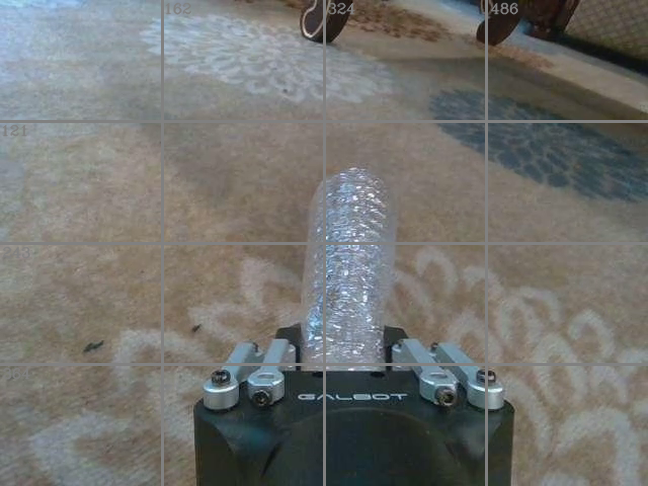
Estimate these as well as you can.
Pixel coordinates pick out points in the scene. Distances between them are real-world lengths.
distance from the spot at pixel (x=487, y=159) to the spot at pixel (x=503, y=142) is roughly 8.9 cm
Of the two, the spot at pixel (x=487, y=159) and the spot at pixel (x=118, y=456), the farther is the spot at pixel (x=487, y=159).
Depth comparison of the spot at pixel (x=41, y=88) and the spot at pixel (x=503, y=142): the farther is the spot at pixel (x=503, y=142).
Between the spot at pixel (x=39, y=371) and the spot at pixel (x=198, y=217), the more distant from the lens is the spot at pixel (x=198, y=217).
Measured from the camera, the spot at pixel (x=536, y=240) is 39.4 cm away.
